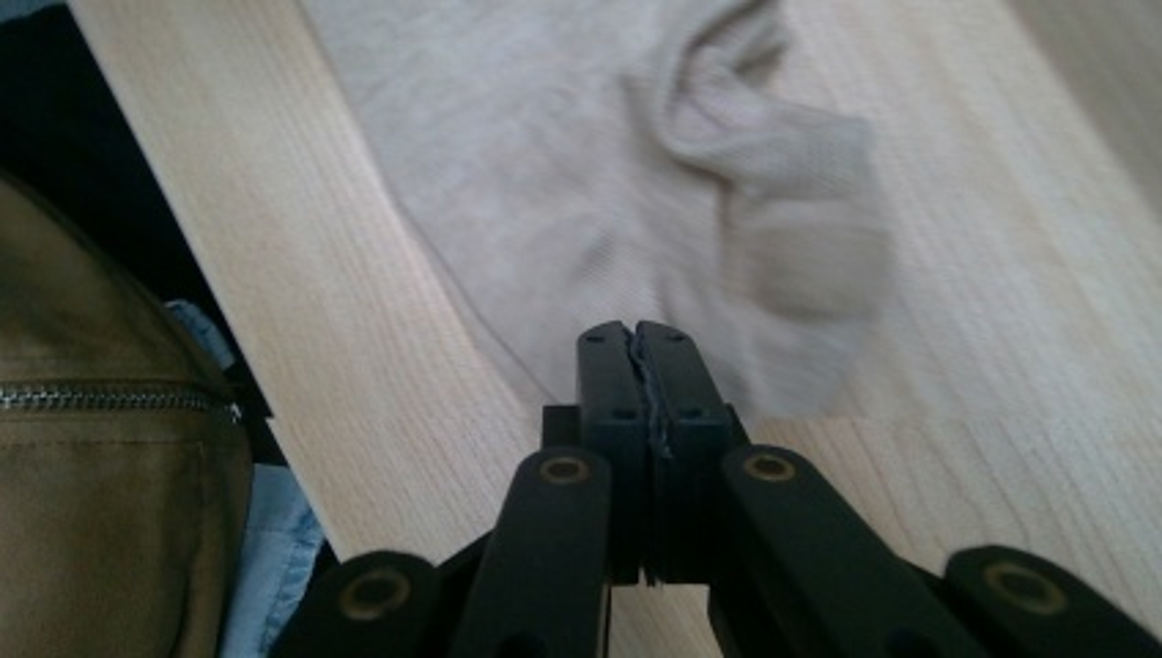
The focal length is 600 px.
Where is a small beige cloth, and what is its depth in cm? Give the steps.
Pixel: (617, 187)
Endpoints: (404, 208), (881, 208)
Apparent size = 881 − 404 = 477 px
Actual size ≈ 9.9 cm
Distance from the camera = focal length × actual size ÷ apparent size = 600 × 9.9 ÷ 477 = 12.5 cm
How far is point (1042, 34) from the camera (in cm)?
11.6
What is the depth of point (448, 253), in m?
0.128
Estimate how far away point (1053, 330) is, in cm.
11.3
